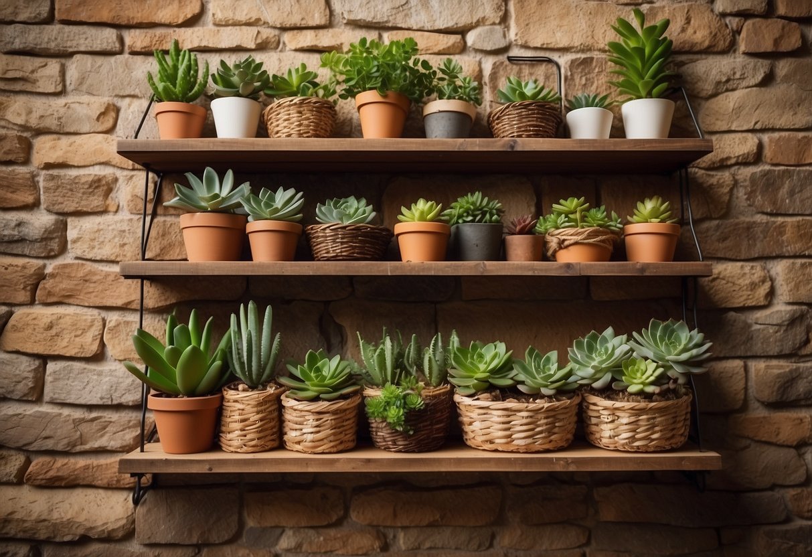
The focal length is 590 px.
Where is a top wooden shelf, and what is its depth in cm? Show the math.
Position in the image: (414, 154)
Opposite edges: (118, 150), (710, 150)
Size in the image = 710 − 118 = 592 px
True size ≈ 101.8 cm
Depth = focal length × true size ÷ size in the image = 590 × 101.8 ÷ 592 = 101.5 cm
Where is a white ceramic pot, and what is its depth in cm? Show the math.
Position in the image: (647, 118)
Opposite edges: (622, 122), (673, 114)
Size in the image = √((673 − 622)² + (122 − 114)²) = 52 px
True size ≈ 9.0 cm
Depth = focal length × true size ÷ size in the image = 590 × 9.0 ÷ 52 = 102.1 cm
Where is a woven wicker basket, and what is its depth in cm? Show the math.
Position in the image: (517, 424)
Opposite edges: (460, 422), (574, 426)
Size in the image = √((574 − 460)² + (426 − 422)²) = 114 px
True size ≈ 17.9 cm
Depth = focal length × true size ÷ size in the image = 590 × 17.9 ÷ 114 = 92.6 cm
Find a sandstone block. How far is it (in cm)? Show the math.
Position in the image: (426, 507)
Opposite edges: (350, 508), (499, 503)
Size in the image = √((499 − 350)² + (508 − 503)²) = 149 px
True size ≈ 27.0 cm
Depth = focal length × true size ÷ size in the image = 590 × 27.0 ÷ 149 = 106.9 cm
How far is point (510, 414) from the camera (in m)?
0.929
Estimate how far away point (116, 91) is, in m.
1.114
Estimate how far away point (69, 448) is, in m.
1.067
